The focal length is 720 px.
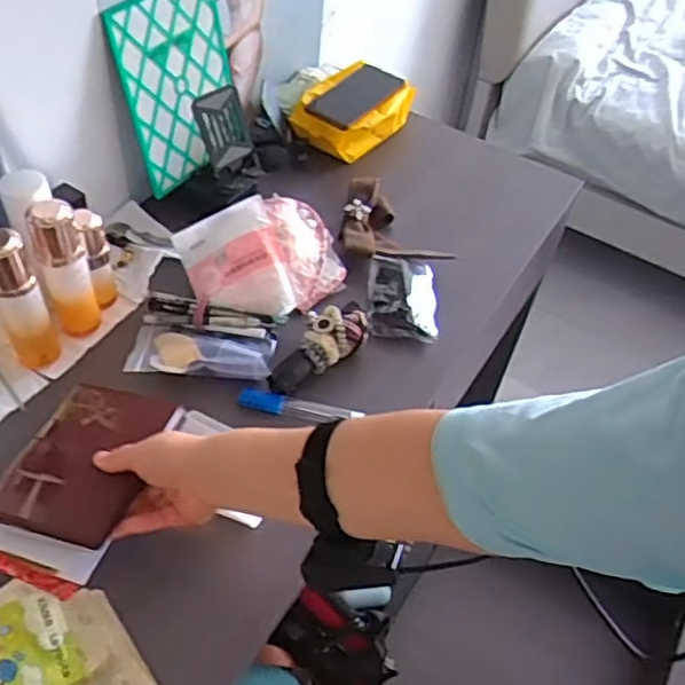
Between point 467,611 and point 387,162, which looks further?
point 387,162

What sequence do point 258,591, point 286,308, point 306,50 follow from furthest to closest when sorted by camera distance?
point 306,50
point 286,308
point 258,591

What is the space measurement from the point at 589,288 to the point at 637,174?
1.144ft

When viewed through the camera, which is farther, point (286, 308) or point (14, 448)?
point (286, 308)

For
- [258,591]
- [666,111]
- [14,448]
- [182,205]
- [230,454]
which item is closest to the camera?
[230,454]

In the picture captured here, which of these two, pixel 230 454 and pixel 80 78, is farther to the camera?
pixel 80 78

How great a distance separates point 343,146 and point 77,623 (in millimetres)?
717

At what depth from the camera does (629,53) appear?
1.976 meters

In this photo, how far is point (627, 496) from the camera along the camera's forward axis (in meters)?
0.353

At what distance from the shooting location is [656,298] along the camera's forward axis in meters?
1.979

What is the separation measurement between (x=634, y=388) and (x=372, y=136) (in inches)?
30.52

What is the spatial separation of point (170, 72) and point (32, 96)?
6.72 inches

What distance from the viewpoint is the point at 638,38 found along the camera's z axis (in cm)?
205.7

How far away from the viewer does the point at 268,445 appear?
530 millimetres

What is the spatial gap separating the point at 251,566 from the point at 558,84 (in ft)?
5.031

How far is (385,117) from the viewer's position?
105.3cm

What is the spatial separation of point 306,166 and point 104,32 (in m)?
0.350

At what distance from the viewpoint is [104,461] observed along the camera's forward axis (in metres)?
0.621

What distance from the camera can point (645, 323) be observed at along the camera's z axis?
78.34 inches

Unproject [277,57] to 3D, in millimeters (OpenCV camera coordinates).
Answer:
(-100, -440, 1105)

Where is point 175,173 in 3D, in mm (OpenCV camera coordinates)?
(-214, -217, 917)

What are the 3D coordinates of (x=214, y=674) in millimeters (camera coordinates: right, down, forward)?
(-110, 286, 616)

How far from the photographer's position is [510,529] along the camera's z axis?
408 millimetres
